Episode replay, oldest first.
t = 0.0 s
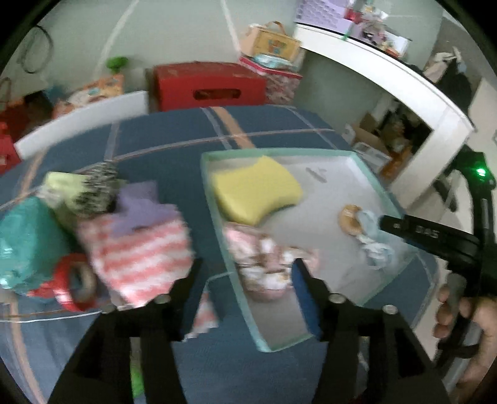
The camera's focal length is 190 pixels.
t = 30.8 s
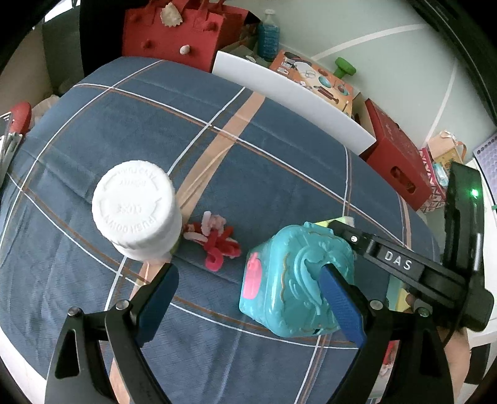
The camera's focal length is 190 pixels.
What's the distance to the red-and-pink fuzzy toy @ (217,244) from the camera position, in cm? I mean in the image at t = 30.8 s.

Roughly 17.3 cm from the viewpoint.

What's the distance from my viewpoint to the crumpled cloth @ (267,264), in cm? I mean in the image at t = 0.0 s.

Depth: 17.4 cm.

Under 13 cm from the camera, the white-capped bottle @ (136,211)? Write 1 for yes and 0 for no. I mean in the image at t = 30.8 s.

1

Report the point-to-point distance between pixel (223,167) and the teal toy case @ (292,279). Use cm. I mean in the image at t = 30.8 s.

Best guess: 15.8 cm.

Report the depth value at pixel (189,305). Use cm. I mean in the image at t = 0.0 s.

Roughly 7.7 cm.

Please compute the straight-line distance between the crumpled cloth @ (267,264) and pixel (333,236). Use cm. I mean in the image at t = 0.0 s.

~11.7 cm

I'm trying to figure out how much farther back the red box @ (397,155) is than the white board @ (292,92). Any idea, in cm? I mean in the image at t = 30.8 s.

The red box @ (397,155) is 6.8 cm farther back.

